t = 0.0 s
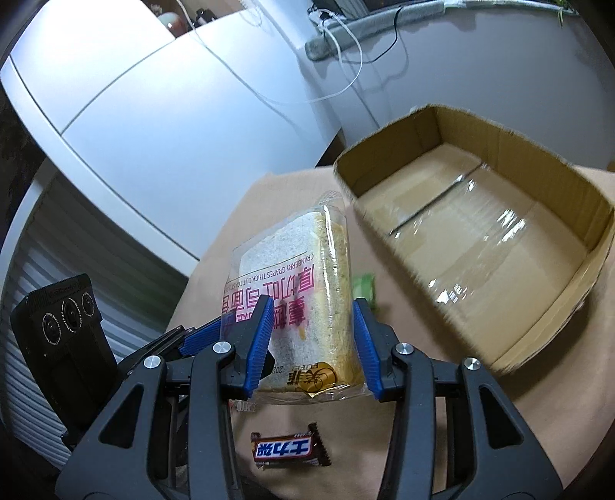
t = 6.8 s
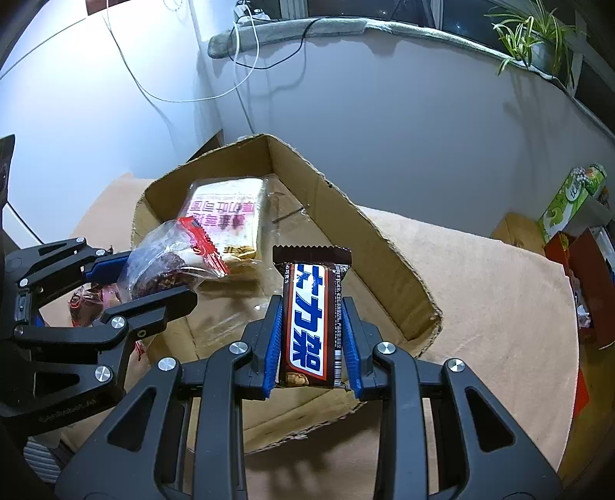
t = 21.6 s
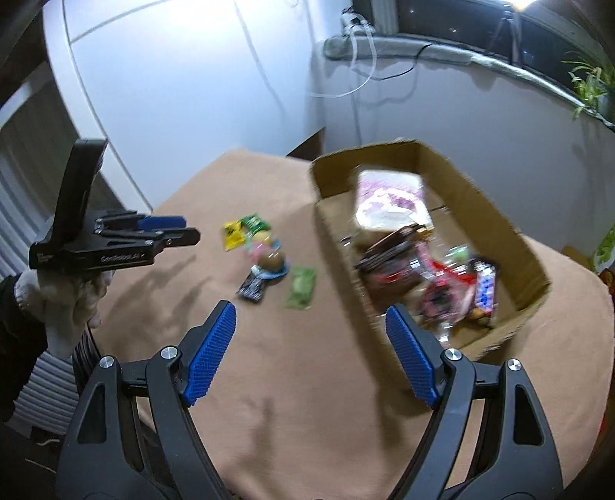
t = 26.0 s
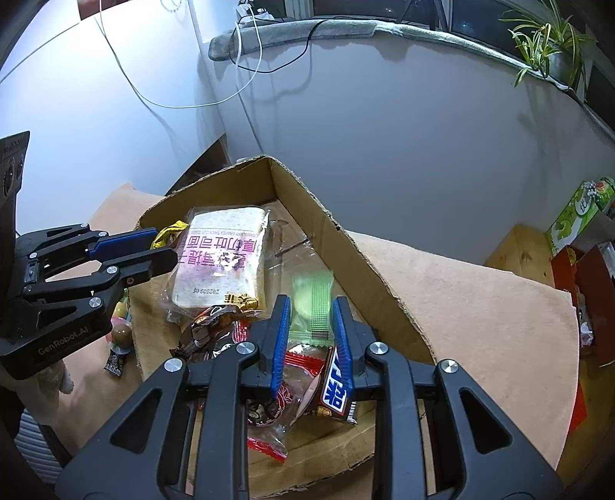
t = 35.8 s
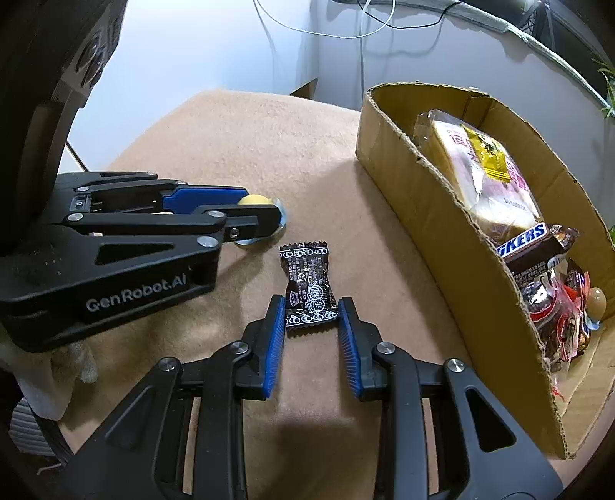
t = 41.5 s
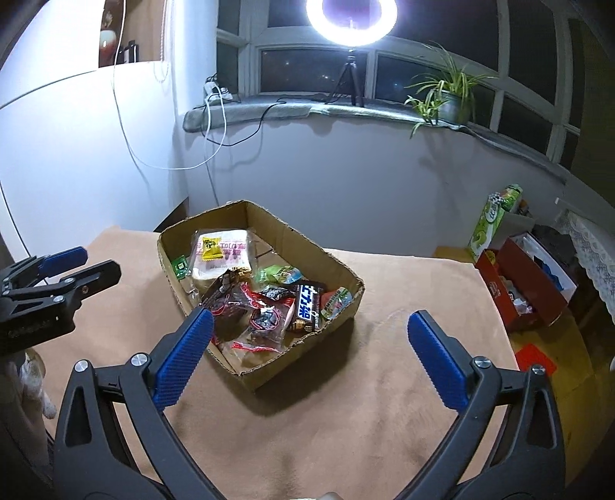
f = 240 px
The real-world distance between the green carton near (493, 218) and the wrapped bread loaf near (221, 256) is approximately 830 mm.
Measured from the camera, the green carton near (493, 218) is 636 mm away.
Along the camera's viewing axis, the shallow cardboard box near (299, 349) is 201 mm out.
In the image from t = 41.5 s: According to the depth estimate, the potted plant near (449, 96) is 488 mm from the camera.
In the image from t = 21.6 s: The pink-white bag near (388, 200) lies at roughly 240 mm from the camera.
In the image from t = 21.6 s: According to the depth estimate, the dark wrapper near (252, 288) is 241 mm from the camera.
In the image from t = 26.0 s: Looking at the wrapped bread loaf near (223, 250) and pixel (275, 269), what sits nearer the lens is the wrapped bread loaf near (223, 250).
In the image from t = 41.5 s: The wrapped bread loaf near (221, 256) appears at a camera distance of 298 mm.
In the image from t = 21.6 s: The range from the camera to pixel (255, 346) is 207 mm.
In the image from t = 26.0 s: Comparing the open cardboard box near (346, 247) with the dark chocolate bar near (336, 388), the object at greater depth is the open cardboard box.
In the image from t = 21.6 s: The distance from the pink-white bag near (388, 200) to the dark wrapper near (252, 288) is 172 mm.
